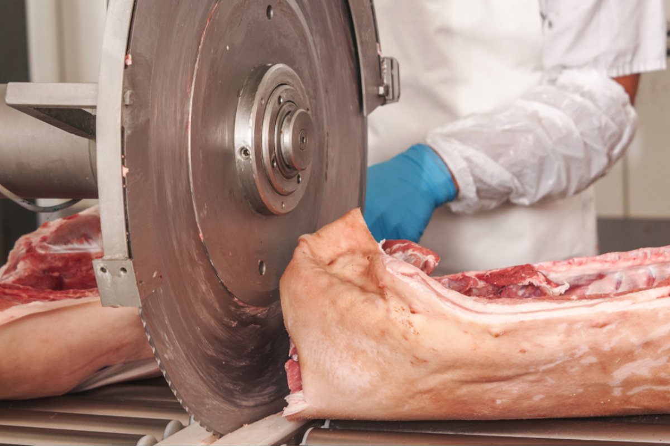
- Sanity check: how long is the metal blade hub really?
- Roughly 0.5 feet.
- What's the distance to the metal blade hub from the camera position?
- Roughly 3.4 feet.
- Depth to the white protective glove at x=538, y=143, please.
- Roughly 5.3 feet.
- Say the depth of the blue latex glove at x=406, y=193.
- Roughly 5.0 feet.
